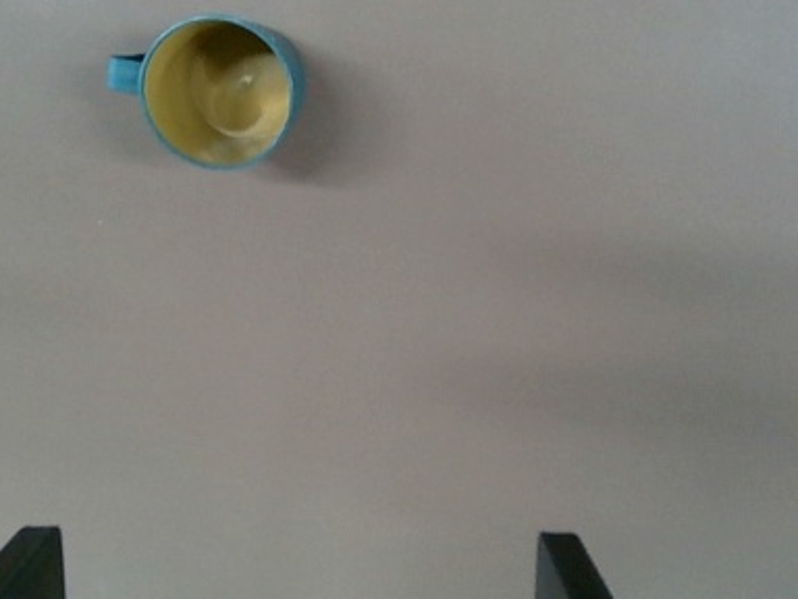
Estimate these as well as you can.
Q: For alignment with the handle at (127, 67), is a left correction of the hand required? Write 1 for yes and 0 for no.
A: 1
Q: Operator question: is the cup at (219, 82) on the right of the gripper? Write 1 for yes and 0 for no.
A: 0
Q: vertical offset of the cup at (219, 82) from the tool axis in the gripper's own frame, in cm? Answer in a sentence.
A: In the eye-in-hand camera, the up/down gap between the gripper's aim and the cup at (219, 82) is 13.0 centimeters up.
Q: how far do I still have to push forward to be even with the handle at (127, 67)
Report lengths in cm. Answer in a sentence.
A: Along the tool axis, the handle at (127, 67) sits beyond the tool tip by 29.5 centimeters.
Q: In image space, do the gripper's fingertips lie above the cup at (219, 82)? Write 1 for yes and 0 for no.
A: 0.
